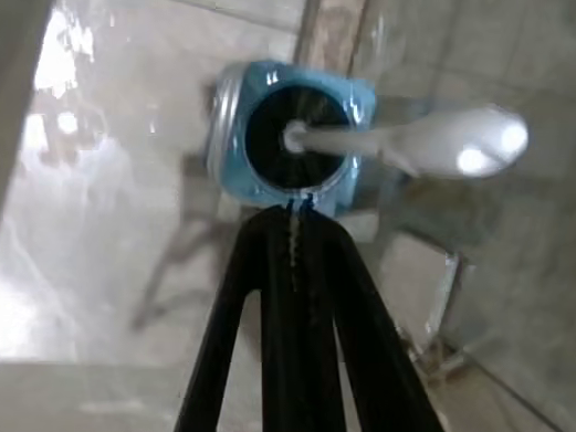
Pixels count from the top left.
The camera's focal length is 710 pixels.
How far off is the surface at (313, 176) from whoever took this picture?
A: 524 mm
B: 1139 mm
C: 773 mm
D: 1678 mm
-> A
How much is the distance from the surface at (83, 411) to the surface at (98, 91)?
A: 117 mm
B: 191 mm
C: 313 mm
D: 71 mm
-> C
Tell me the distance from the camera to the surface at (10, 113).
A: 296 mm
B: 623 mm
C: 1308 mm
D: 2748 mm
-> B
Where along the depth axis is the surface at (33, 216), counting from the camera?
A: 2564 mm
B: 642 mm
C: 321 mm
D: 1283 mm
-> B
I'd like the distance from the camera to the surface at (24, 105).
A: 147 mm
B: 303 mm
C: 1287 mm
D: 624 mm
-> D
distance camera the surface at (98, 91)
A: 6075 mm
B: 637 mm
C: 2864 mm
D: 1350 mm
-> B
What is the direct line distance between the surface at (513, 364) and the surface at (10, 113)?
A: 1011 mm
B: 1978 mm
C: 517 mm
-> C
